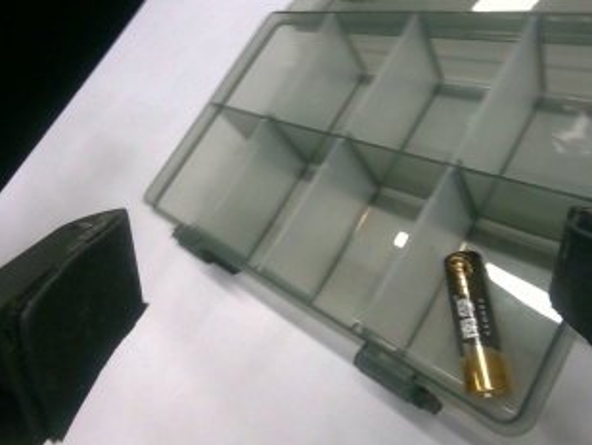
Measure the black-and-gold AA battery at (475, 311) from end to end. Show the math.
Real span ≈ 4.8 cm
Opposite edges: (465, 252), (490, 396)
Span in pixels = √((490 - 465)² + (396 - 252)²) = 146 px
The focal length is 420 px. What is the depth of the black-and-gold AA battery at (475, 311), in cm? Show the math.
Depth = focal length · real span / span in pixels = 420 · 4.8 / 146 = 13.8 cm
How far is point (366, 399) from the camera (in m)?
0.160
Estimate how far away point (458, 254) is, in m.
0.152
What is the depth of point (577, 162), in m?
0.159
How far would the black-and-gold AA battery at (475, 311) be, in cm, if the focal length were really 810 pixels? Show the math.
Depth = focal length · real span / span in pixels = 810 · 4.8 / 146 = 26.6 cm
